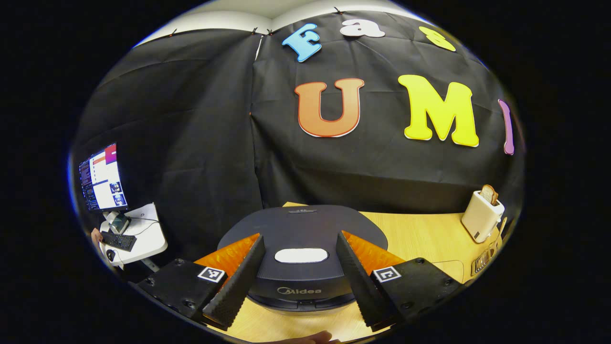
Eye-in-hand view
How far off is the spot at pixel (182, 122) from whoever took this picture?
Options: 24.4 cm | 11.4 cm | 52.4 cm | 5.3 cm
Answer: 52.4 cm
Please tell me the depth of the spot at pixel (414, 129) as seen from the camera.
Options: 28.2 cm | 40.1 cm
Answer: 40.1 cm
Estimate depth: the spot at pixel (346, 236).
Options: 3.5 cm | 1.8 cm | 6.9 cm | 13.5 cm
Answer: 13.5 cm
